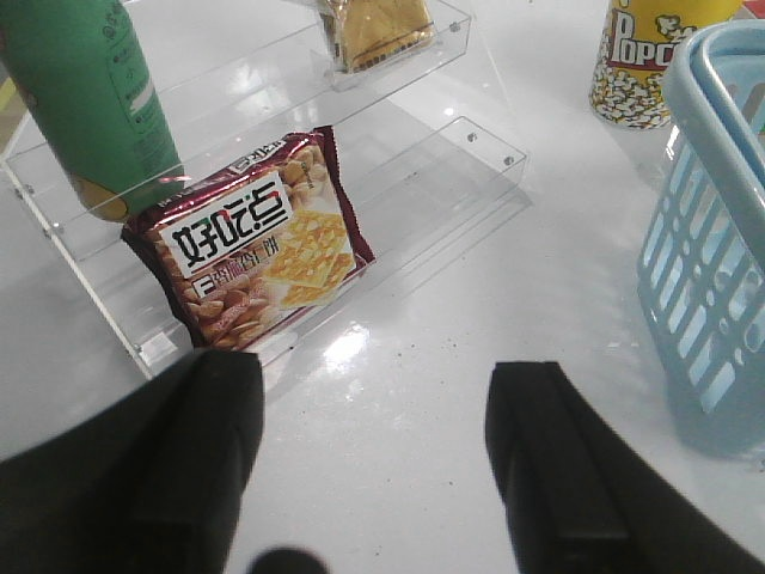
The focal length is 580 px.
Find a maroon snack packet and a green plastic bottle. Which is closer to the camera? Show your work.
Maroon snack packet: pixel (258, 244), depth: about 37.3 cm
Green plastic bottle: pixel (69, 53), depth: about 28.4 cm
Comparison: 28.4 < 37.3
Closer to the camera: green plastic bottle
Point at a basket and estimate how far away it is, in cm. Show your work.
Position in the image: (702, 256)
Endpoints: (701, 30), (701, 408)
Size in the image = 408 - 30 = 378 px
Real size: about 22.5 cm
Distance from the camera = focal length * real size / size in the image = 580 * 22.5 / 378 = 34.5 cm
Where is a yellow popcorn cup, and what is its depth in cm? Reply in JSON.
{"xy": [643, 30], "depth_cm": 50.2}
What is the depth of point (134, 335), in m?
0.437
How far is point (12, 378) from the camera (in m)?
0.415
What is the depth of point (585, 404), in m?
0.098
